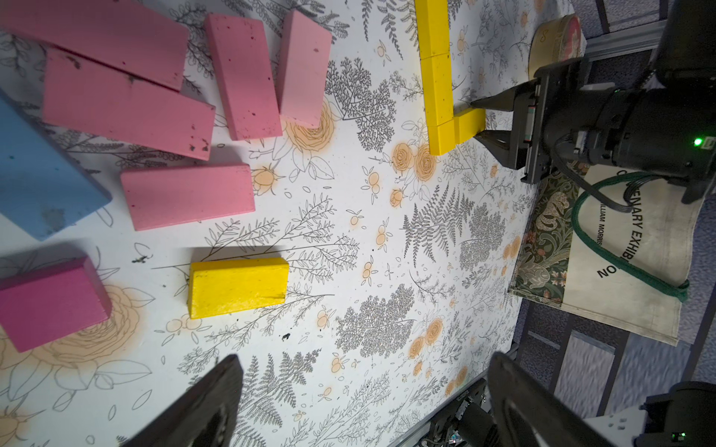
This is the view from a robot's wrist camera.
The lateral correction needed for the loose yellow brick located at (x=238, y=287) is to the left.
